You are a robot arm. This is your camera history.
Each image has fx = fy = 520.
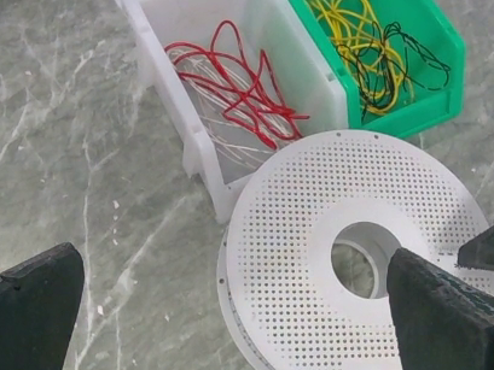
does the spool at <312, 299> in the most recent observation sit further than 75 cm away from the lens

No.

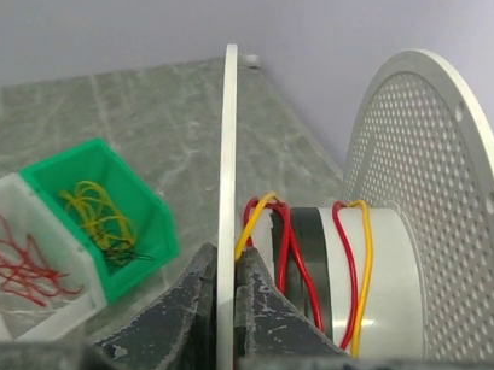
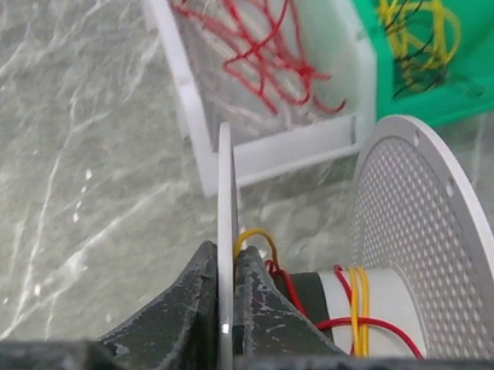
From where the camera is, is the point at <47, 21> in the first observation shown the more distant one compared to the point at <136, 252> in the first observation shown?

Yes.

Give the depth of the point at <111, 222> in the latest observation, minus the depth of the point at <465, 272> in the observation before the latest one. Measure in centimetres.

21.6 cm.

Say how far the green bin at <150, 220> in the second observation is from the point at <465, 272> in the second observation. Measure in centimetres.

Roughly 57.2 cm.

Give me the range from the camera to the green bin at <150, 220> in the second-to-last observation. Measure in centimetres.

Roughly 67.7 cm.

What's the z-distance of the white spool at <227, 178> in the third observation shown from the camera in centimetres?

Roughly 14.0 cm.

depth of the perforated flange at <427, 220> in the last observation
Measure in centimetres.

Roughly 16.1 cm.

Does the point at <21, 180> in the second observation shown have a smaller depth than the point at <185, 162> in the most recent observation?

No.

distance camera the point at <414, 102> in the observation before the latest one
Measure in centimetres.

Roughly 17.3 cm.

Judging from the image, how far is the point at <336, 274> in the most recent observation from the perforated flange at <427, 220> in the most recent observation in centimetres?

Roughly 4.0 cm.

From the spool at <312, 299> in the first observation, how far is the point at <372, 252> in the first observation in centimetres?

Roughly 9.3 cm.

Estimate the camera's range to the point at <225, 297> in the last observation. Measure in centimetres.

Roughly 10.6 cm.

